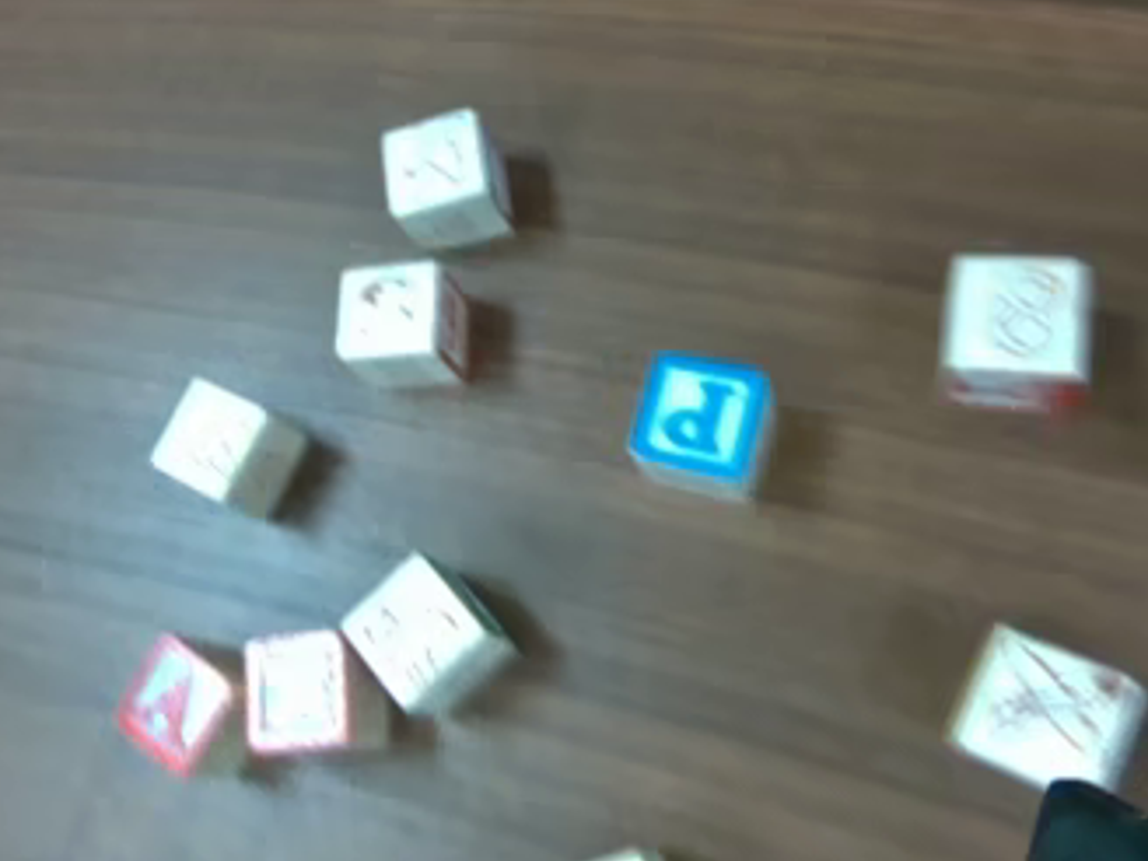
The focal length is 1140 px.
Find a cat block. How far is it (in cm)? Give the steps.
Position in the image: (1044, 722)
Opposite edges: (1024, 777), (1074, 654)
Size in the image = √((1074 − 1024)² + (777 − 654)²) = 133 px
Physical size ≈ 3.0 cm
Depth = focal length × physical size / size in the image = 1140 × 3.0 / 133 = 25.7 cm
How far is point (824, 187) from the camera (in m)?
0.337
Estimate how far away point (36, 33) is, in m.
0.456
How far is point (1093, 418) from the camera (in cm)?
29.7
